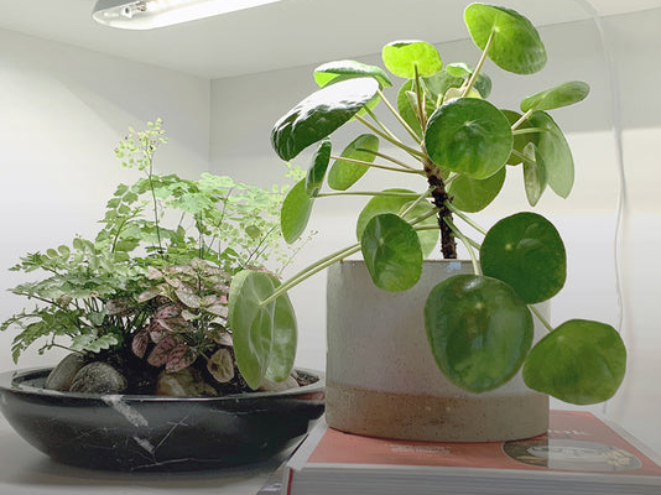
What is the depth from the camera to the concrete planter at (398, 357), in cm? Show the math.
Edge pixels: (325, 399), (549, 399)
Real size parallel to the image plane ≈ 20.0 cm
Size in the image = 549 − 325 = 224 px
Focal length ≈ 730 px
Distance = focal length × real size / size in the image = 730 × 20.0 / 224 = 65.2 cm
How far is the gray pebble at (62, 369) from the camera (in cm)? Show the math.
Edge pixels: (77, 353), (53, 390)
Real size parallel to the image plane ≈ 5.8 cm
Size in the image = √((77 − 53)² + (390 − 353)²) = 44 px
Distance = focal length × real size / size in the image = 730 × 5.8 / 44 = 96.2 cm
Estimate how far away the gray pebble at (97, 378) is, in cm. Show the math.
Edge pixels: (71, 382), (126, 382)
Real size parallel to the image plane ≈ 6.8 cm
Size in the image = 126 − 71 = 55 px
Distance = focal length × real size / size in the image = 730 × 6.8 / 55 = 90.3 cm
